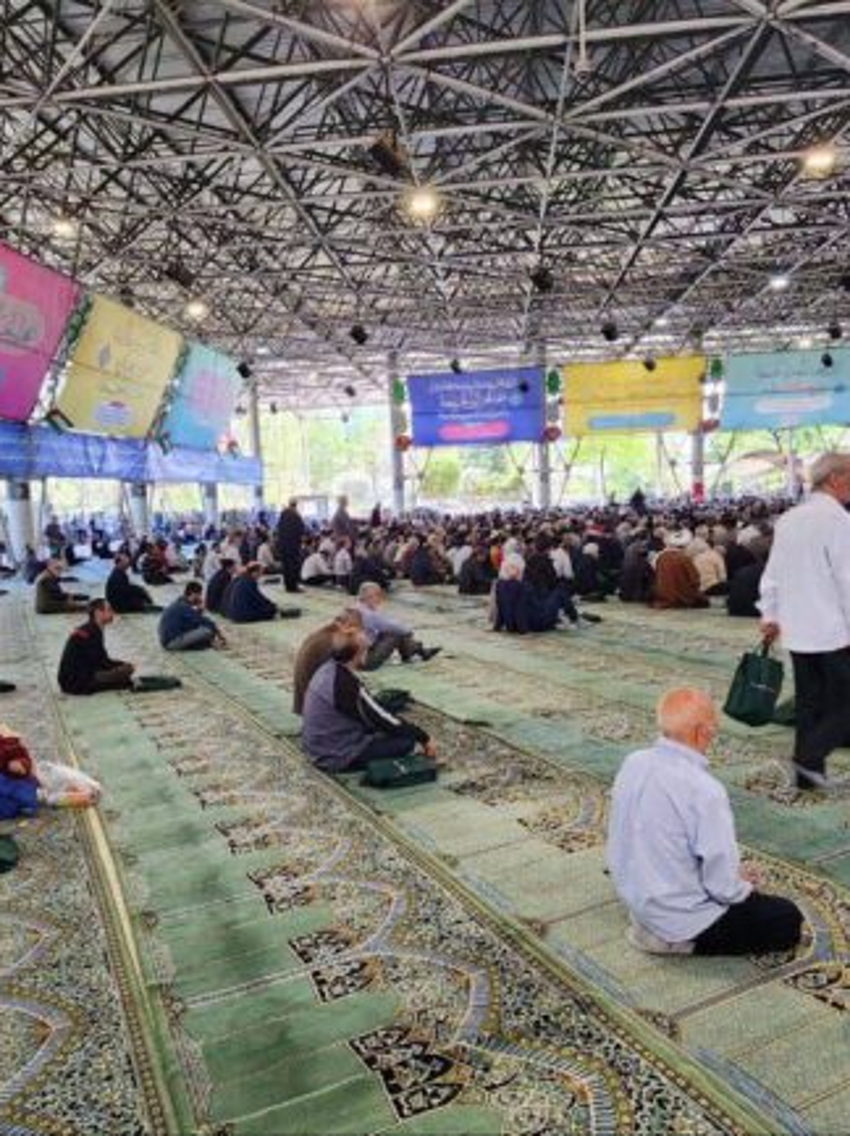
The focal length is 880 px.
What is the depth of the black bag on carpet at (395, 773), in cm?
435.5
